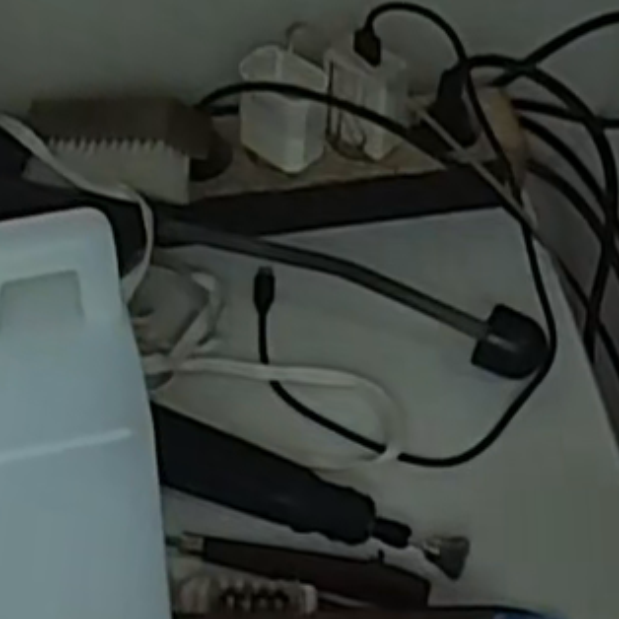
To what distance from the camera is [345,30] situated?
2.076ft

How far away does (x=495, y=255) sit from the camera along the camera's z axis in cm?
66.1

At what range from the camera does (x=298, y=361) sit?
60.5 cm

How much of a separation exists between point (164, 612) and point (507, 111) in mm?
438

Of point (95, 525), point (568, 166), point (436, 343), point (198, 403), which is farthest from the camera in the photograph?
point (568, 166)

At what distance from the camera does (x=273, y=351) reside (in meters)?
0.615

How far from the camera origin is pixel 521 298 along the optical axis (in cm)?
63.3

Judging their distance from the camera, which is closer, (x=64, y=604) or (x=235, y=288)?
(x=64, y=604)

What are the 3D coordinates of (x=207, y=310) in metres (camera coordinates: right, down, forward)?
(-0.049, 0.000, 0.617)

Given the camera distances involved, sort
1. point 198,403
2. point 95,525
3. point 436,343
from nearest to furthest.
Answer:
point 95,525
point 198,403
point 436,343

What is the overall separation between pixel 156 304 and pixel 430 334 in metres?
0.135

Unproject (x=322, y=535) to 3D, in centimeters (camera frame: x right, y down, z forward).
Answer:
(0.5, 9.1, 51.5)

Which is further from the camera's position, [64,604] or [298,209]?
[298,209]

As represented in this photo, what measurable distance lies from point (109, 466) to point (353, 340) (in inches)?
13.27

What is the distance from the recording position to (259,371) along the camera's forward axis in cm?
59.0

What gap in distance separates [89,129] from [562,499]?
0.995 ft

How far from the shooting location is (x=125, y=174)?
600 millimetres

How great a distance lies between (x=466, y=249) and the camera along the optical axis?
65.8 centimetres

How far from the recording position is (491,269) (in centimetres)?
64.9

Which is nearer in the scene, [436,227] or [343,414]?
[343,414]

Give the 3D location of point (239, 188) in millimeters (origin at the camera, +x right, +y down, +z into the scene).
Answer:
(-35, -61, 641)

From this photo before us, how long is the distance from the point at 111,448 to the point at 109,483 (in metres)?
0.014

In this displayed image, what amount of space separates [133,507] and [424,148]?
36.6 cm
